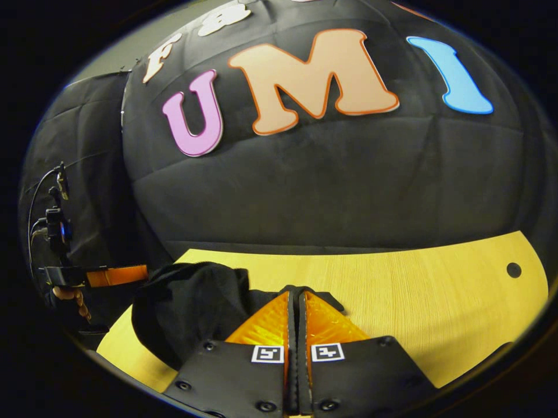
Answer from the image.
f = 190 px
Input: which is deeper the point at (148, 252) or the point at (372, 107)
Tell me briefly.
Output: The point at (148, 252), I'd say.
Input: How far back from the lens is the point at (422, 344)? Measure in centimetres. Tell me briefly.
Output: Somewhere near 13.8 centimeters.
Input: Please tell me the depth of the point at (193, 155) as seen from the camera. Measure in centimetres. Answer in a sentence.
Output: The camera is 55.1 centimeters from the point at (193, 155).
